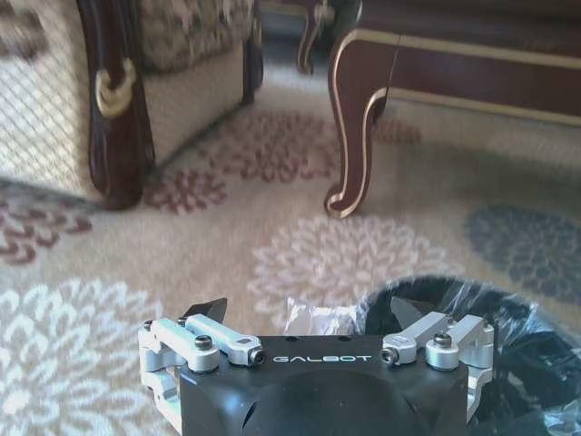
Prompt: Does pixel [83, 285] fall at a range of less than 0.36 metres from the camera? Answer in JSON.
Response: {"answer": false}

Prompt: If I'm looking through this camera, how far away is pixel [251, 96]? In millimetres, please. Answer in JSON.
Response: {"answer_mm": 1470}

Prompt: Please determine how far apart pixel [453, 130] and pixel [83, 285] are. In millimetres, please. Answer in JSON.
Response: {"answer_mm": 1417}

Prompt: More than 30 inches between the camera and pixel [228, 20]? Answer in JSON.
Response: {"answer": true}

